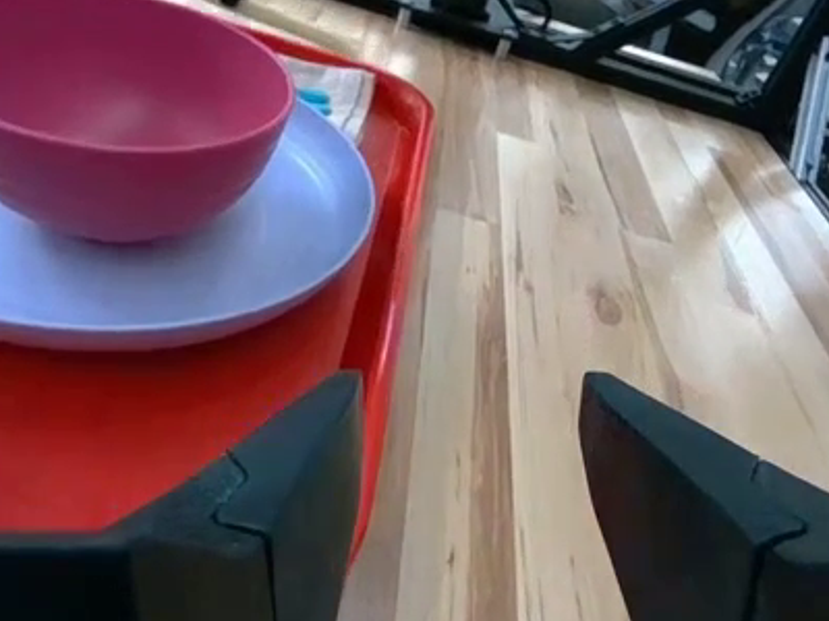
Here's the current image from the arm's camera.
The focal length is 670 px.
tip-to-white napkin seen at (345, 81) offset (cm) = 7 left, 3 up, 43 forward
